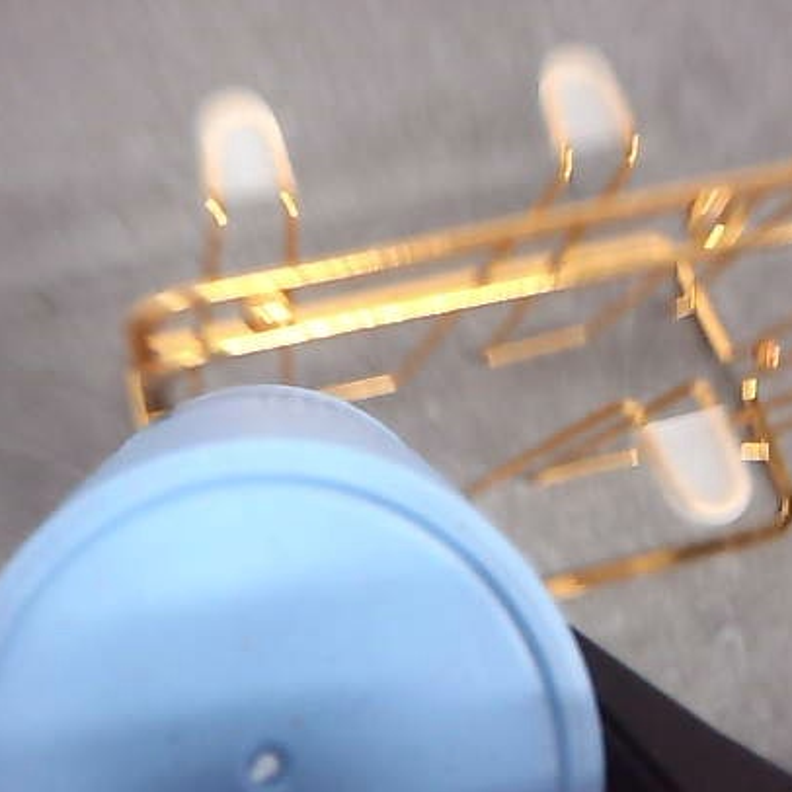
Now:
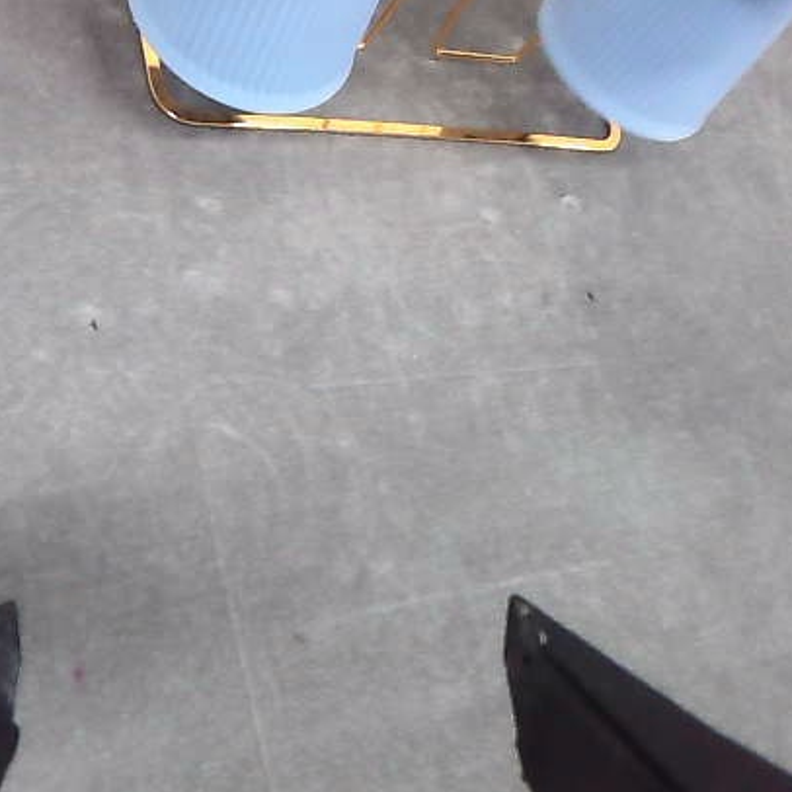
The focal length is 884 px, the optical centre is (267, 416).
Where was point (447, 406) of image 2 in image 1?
out of view
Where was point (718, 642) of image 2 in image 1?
out of view
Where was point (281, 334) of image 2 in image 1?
out of view
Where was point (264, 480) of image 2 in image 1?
out of view
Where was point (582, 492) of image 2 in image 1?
out of view
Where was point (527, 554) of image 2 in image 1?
out of view
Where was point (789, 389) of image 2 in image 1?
out of view
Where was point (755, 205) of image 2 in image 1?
out of view
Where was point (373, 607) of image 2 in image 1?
out of view
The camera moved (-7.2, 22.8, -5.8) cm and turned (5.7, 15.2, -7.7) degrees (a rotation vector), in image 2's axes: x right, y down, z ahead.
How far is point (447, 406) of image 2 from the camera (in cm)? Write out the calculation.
Same point in image 1: out of view, so can't triangulate
Estimated depth ≈ 33.7 cm
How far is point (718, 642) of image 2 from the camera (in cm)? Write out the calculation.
Same point in image 1: out of view, so can't triangulate
Estimated depth ≈ 34.0 cm
